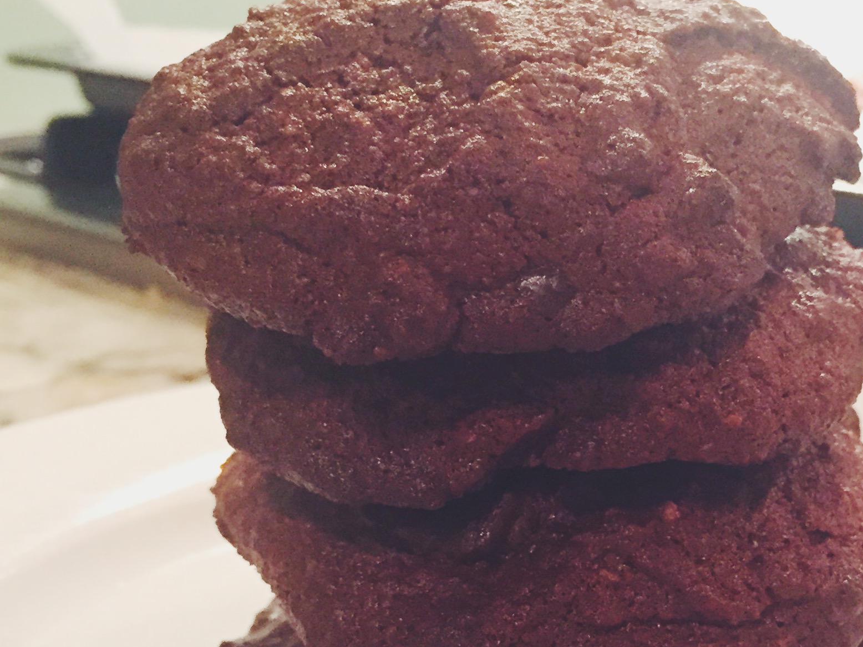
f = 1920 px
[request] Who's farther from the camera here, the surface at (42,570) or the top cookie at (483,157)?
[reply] the surface at (42,570)
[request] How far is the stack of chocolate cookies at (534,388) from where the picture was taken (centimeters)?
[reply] 20.4 centimeters
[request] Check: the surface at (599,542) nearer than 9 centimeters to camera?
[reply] nope
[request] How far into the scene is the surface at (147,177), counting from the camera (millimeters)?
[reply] 205 millimeters
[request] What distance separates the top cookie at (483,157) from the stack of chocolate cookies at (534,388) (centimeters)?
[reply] 2.6 centimeters
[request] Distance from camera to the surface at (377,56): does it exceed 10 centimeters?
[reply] yep
